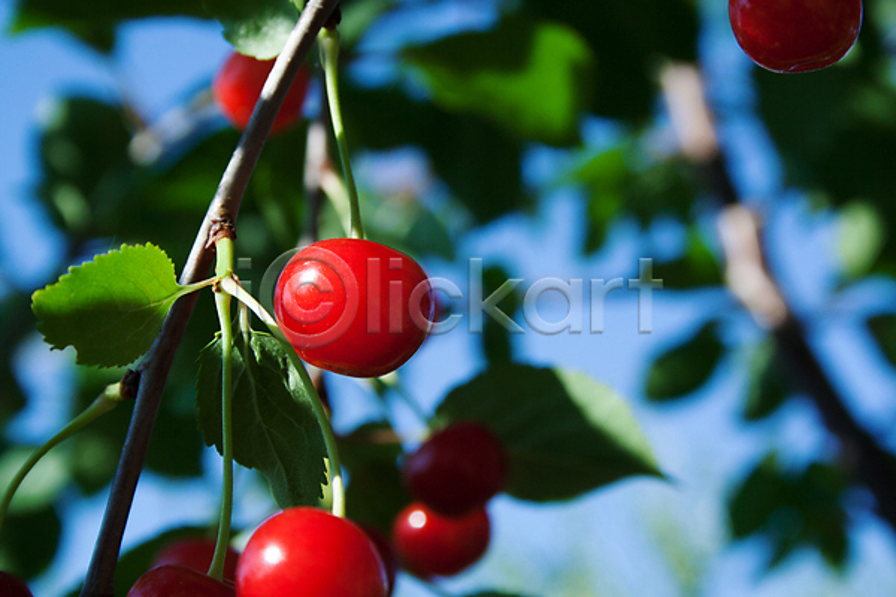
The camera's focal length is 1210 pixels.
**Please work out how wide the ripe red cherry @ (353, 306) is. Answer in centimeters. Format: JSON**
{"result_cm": 1.9}

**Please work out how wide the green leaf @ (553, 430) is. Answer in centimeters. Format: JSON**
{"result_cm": 2.7}

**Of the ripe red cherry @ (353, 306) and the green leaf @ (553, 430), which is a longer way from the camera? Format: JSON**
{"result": "green leaf"}

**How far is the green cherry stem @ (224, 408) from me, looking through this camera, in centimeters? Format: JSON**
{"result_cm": 14.9}

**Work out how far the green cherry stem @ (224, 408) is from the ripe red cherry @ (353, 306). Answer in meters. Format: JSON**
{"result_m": 0.020}

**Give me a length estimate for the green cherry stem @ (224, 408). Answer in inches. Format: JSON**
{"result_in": 1.6}

